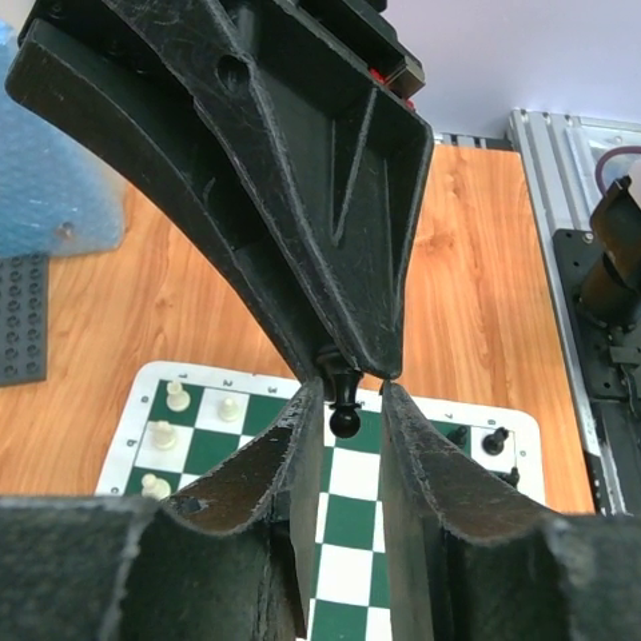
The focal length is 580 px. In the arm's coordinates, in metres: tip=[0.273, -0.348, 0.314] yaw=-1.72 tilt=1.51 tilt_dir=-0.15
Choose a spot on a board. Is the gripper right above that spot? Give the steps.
Board: pixel (349, 613)
Where the gripper would land: (352, 393)
Error right in the image ≈ 0.018 m
Error up in the image ≈ -0.005 m
Image right, in the arm's axes = (cos(yaw), sin(yaw)) = (cos(-1.72), sin(-1.72)) = (-0.149, -0.989)
Image up, in the arm's axes = (-sin(yaw), cos(yaw)) = (0.989, -0.149)
Move = error right × image right + error up × image up = 0.018 × (-0.149, -0.989) + (-0.005) × (0.989, -0.149) = (-0.008, -0.017) m
New position = tip + move = (0.273, -0.348) + (-0.008, -0.017) = (0.265, -0.365) m
Length of the move = √((-0.008)² + (-0.017)²) = 0.019 m
Lined up (within 0.02 m)? 0.019 < 0.02, so yes
